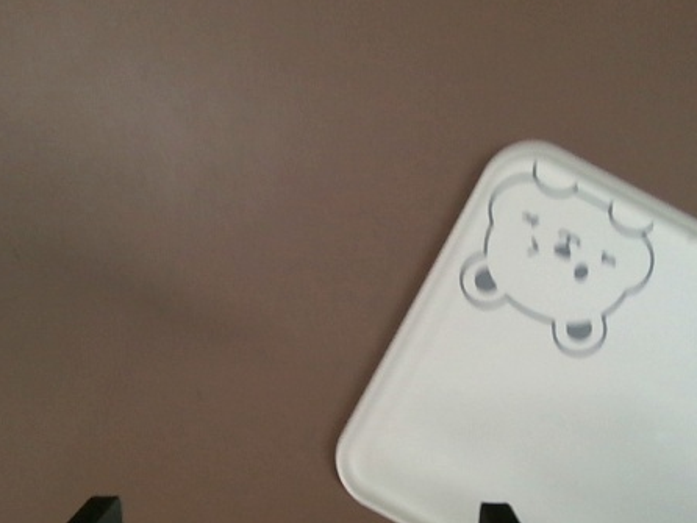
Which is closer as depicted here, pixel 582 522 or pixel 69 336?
pixel 582 522

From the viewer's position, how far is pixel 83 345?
0.426 metres

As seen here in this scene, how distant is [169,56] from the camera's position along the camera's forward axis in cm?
42.8

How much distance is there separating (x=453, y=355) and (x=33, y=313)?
11.80 inches

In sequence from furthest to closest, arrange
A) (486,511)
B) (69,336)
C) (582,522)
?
1. (69,336)
2. (582,522)
3. (486,511)

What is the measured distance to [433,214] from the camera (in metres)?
0.413

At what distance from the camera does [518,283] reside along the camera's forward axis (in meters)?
0.406

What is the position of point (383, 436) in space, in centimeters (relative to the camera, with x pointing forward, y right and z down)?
(40.7, 2.4, 12.0)

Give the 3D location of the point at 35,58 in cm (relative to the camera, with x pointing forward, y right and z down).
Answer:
(43.4, -22.2, -14.3)

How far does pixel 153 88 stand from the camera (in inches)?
16.85

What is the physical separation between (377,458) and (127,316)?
0.202m

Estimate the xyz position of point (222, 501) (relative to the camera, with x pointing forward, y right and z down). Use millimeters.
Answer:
(416, -89, 171)

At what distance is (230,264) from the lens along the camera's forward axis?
0.421 meters

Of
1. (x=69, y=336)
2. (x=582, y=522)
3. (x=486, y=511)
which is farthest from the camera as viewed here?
(x=69, y=336)

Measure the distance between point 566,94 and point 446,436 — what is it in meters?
0.242

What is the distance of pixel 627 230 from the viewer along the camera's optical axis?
1.320ft

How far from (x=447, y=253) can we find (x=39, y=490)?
34.0 centimetres

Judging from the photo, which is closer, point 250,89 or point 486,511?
point 486,511

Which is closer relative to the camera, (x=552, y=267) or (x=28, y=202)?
(x=552, y=267)

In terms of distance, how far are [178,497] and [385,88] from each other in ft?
1.050

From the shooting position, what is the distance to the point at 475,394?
1.327 ft

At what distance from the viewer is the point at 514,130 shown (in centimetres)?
41.2

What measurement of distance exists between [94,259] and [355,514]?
257 millimetres
